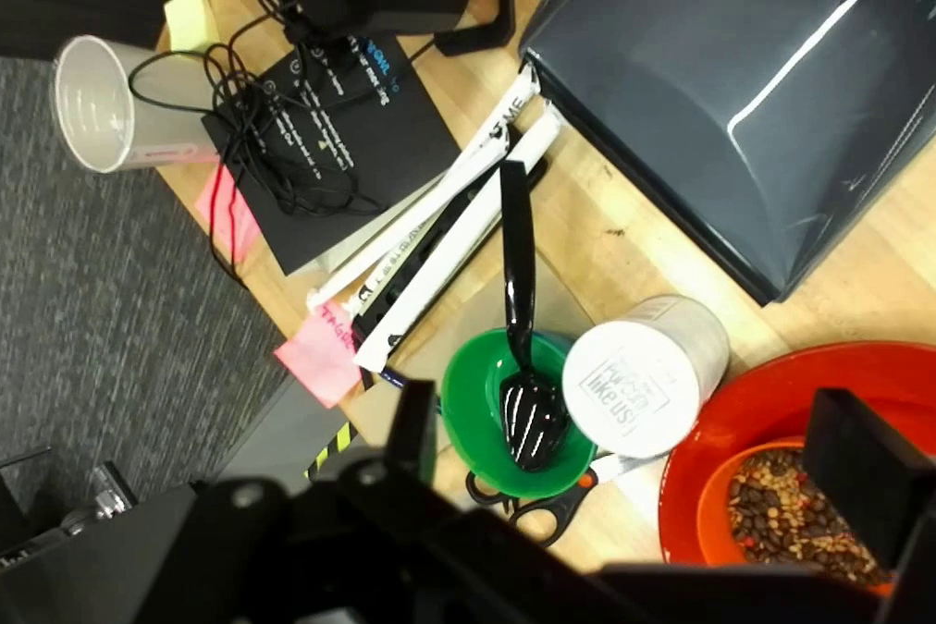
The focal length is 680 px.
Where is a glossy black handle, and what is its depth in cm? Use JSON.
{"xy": [513, 178], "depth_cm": 39.2}
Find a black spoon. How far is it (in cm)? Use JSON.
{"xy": [530, 394], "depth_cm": 46.8}
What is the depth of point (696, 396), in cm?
35.9
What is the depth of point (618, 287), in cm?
46.4
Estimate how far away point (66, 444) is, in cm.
281.2
